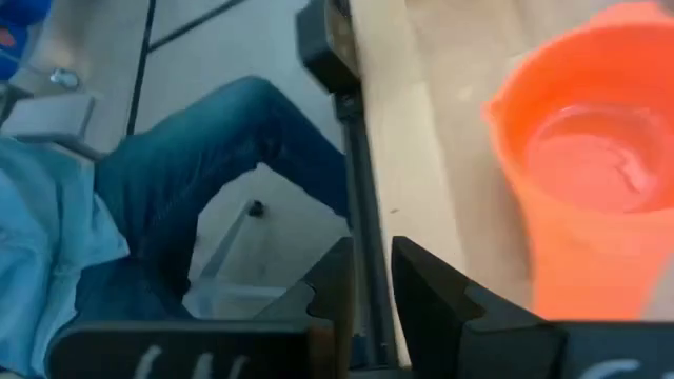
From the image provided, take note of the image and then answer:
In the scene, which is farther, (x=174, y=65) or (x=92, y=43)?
(x=92, y=43)

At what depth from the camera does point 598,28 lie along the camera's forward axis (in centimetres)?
13.9

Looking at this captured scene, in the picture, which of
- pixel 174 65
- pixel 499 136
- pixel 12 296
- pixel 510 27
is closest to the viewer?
pixel 499 136

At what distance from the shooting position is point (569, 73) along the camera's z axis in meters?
0.157

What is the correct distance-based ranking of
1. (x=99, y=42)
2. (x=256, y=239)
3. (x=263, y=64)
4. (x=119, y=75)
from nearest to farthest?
(x=256, y=239)
(x=263, y=64)
(x=119, y=75)
(x=99, y=42)

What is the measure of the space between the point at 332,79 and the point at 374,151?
57 millimetres

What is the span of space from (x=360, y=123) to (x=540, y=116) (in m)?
0.112

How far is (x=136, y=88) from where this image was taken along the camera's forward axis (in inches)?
75.69

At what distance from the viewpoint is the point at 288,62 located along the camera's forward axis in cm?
141.4

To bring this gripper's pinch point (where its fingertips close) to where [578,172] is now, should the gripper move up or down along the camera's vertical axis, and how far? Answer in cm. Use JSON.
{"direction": "up", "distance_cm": 2.8}

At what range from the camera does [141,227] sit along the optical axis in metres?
0.609

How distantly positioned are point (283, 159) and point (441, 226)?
1.645ft

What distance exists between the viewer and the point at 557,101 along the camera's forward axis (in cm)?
17.0

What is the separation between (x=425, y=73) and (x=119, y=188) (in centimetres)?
58.0

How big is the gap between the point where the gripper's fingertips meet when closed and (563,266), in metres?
0.111

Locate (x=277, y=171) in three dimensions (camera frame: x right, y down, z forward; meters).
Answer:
(-0.128, -0.040, 0.696)

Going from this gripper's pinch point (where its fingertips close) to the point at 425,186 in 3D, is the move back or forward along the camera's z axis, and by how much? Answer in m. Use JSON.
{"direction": "forward", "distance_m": 0.096}

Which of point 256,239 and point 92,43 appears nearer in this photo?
point 256,239

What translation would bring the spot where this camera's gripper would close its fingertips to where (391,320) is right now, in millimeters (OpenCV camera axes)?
(18, 54, 81)

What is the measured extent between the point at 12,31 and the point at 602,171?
9.114 ft

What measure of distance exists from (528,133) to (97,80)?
8.789 ft

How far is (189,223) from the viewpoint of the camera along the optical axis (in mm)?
668

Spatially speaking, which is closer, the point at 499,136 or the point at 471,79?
the point at 499,136

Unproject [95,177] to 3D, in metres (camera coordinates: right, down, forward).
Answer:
(-0.439, -0.024, 0.607)

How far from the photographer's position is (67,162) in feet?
1.968

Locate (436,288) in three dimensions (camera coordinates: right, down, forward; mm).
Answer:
(20, 20, 70)

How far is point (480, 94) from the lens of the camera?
0.677 feet
